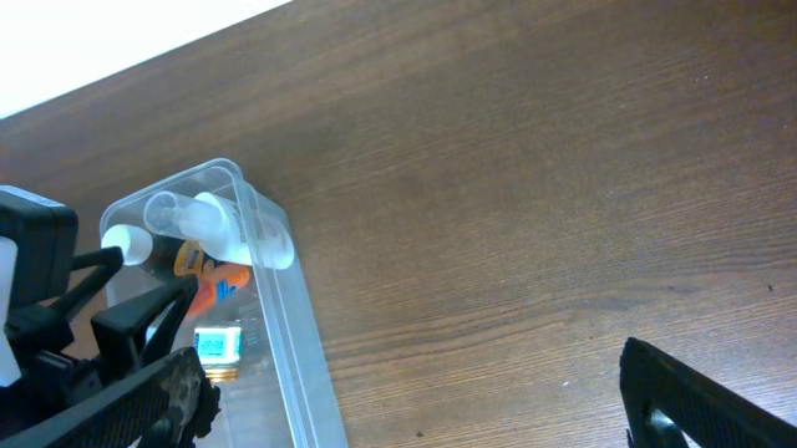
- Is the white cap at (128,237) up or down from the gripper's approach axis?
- down
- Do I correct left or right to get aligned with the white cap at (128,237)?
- left
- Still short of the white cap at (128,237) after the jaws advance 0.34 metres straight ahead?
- no
